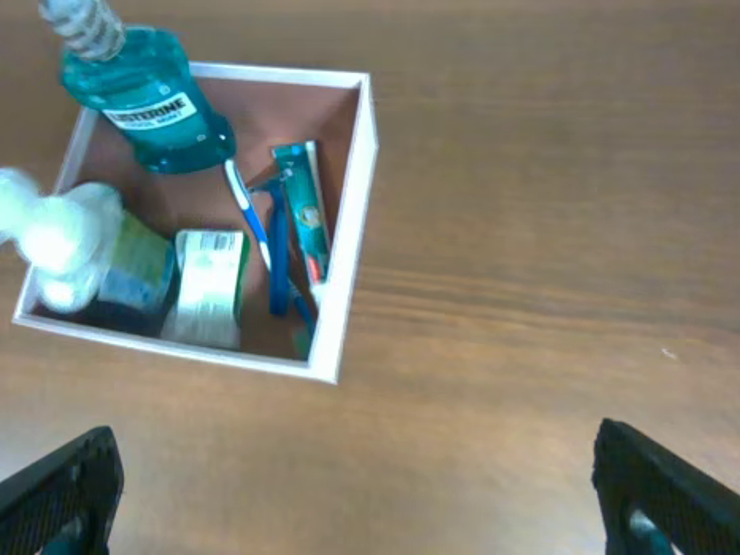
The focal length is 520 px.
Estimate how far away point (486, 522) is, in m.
0.331
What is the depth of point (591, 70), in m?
0.410
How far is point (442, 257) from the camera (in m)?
0.384
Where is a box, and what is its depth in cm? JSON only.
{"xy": [288, 105], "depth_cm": 37.8}
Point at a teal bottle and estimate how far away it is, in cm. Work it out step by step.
Position in the image: (126, 73)
Endpoints: (100, 110), (173, 35)
Apparent span = sqrt((173 - 100)^2 + (110 - 35)^2) = 105 px
Actual span ≈ 6.8 cm
Distance = focal length * actual span / apparent span = 520 * 6.8 / 105 = 33.7 cm
